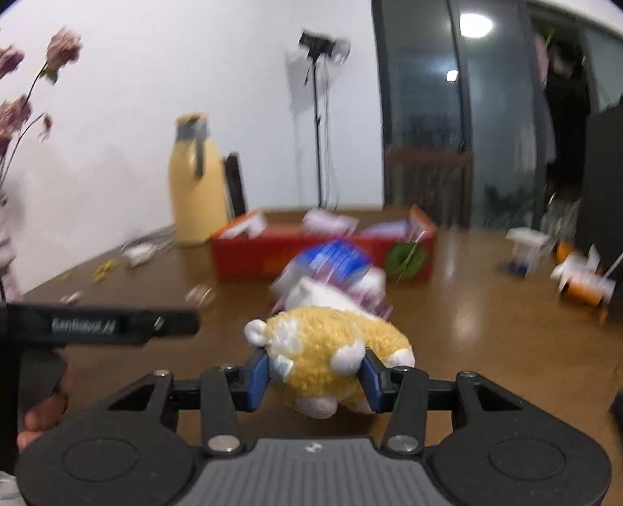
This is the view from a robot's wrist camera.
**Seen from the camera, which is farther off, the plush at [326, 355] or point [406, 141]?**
point [406, 141]

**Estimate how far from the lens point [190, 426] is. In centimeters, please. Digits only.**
18.8

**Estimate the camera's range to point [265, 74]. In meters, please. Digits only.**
1.594

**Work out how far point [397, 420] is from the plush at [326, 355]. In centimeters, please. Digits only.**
6.3

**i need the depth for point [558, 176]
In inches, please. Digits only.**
72.3

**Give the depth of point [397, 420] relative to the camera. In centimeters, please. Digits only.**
6.2

